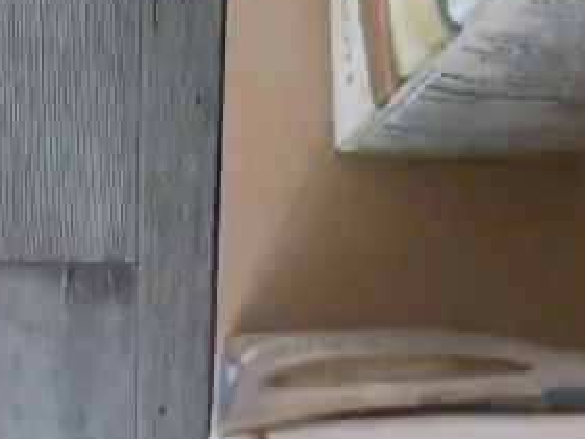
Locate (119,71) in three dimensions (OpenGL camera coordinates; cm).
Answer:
(-5.6, 4.8, -40.4)

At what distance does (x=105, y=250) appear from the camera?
399mm

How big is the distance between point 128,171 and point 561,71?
0.227 metres

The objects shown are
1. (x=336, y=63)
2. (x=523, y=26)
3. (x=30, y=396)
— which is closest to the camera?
(x=523, y=26)

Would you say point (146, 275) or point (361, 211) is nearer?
point (361, 211)

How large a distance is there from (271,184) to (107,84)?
0.103m

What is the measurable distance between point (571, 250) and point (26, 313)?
17.4 centimetres

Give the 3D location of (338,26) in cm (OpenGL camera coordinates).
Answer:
(1.1, 4.6, -29.8)

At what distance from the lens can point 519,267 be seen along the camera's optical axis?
1.064 feet

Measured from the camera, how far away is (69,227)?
400mm

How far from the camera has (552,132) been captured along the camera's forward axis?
26.6cm

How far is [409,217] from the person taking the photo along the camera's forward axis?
0.324 meters

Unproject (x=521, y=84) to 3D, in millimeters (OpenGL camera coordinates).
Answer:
(38, 22, -207)

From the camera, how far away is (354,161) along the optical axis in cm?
32.4

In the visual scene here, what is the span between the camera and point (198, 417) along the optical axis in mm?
396

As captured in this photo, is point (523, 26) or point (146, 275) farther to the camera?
point (146, 275)

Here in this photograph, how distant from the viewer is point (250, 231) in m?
0.323

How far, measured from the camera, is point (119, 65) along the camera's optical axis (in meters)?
0.404

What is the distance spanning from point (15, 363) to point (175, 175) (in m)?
0.078

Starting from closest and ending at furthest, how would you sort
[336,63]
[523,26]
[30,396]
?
1. [523,26]
2. [336,63]
3. [30,396]

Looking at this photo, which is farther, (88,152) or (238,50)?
(88,152)

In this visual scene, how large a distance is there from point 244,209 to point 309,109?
3.1 centimetres
